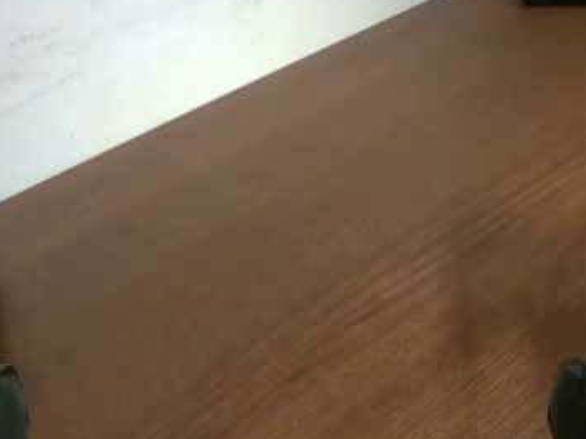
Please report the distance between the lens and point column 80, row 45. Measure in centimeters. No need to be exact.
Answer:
56
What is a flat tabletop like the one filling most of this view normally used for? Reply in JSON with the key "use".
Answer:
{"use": "holding things placed on it, such as for work or meals"}
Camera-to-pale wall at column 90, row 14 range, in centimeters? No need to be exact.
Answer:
56
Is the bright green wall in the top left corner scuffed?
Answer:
The wall in the top left corner is white rather than bright green, and it has some faint marks on it.
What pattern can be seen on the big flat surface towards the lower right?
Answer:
It has a streaky wood-grain pattern running diagonally.
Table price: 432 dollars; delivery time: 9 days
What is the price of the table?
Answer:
432 dollars
